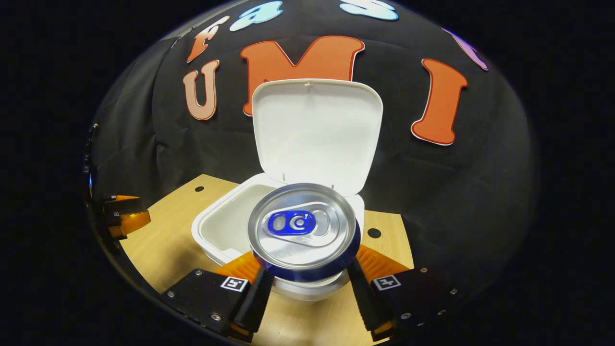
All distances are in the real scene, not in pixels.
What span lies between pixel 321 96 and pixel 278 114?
0.06 meters

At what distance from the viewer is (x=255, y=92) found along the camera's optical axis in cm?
15.0

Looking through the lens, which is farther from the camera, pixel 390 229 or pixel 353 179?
pixel 390 229

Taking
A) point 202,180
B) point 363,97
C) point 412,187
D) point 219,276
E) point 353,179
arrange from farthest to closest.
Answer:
point 202,180 > point 412,187 > point 353,179 > point 363,97 > point 219,276

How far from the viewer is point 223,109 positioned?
389 millimetres

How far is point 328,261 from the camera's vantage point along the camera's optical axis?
2.91 inches

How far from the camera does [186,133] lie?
0.50m

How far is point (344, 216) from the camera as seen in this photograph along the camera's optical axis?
0.293ft

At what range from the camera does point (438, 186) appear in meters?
0.33

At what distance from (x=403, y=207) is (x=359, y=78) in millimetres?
435

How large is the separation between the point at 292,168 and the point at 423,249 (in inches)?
24.60

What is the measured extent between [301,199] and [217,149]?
560mm

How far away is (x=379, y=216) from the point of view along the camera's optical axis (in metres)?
0.45

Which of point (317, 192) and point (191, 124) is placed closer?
point (317, 192)

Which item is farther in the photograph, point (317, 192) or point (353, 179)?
point (353, 179)

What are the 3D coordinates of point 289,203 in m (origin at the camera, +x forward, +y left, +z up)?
(0.097, 0.012, -0.020)

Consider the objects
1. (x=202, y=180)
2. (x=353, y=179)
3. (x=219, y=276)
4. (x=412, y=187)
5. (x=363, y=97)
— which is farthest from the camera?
(x=202, y=180)

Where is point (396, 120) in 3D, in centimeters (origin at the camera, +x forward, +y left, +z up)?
(27.8, -19.3, 14.0)

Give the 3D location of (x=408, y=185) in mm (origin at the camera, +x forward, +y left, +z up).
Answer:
(367, -283, -28)

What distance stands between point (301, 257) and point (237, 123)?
0.46m

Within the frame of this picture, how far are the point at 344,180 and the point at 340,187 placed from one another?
0.01m

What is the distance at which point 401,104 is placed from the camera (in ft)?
0.82

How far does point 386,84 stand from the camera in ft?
0.77
